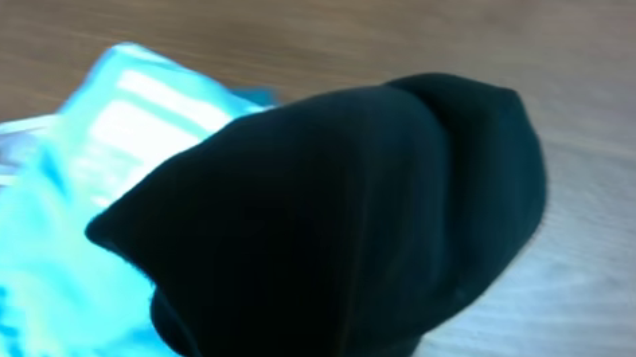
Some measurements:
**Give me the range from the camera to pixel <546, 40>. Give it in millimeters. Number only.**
367

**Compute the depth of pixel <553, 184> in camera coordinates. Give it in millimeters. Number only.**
339

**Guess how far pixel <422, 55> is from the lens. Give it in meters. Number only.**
0.378

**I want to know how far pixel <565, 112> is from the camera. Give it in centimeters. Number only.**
35.2

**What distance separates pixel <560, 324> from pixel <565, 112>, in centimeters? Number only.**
15.9

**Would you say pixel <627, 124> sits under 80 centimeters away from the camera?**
Yes

